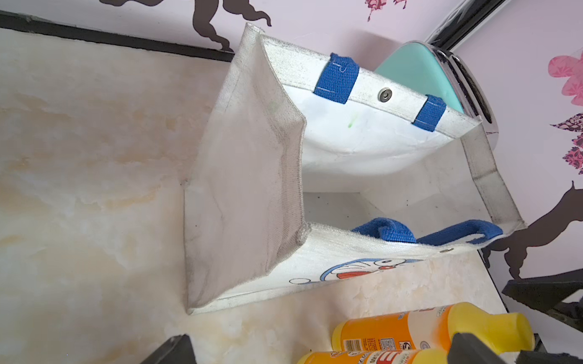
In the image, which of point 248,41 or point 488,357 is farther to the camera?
point 248,41

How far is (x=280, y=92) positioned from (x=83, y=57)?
1.095 ft

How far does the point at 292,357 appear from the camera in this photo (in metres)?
0.350

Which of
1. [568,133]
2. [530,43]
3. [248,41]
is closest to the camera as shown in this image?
[248,41]

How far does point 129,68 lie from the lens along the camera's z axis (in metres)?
0.408

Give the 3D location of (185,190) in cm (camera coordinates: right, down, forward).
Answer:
(-13.0, 1.1, 36.8)

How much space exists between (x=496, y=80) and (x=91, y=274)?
0.873m

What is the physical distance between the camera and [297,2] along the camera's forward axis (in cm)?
52.0

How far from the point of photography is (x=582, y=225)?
561mm

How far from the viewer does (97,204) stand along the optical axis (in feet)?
1.058

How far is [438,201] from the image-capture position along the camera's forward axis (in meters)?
0.368

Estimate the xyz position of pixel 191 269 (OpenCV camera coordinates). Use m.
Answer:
(-0.112, 0.095, 0.333)

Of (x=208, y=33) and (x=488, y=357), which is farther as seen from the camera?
(x=208, y=33)

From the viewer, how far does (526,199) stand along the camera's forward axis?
2.099ft

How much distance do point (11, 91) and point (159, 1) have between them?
0.214 metres

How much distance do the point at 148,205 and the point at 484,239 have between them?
14.30 inches

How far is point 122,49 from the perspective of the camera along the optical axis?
41.5 cm

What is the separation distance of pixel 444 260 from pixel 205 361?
1.676 feet

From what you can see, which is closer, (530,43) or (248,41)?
(248,41)

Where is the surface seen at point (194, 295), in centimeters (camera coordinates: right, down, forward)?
(-10.5, 11.8, 31.8)

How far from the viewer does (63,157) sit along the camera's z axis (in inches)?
12.84

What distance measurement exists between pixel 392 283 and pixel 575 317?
0.906 feet

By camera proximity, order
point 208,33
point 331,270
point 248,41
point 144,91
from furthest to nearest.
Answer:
point 208,33, point 144,91, point 331,270, point 248,41
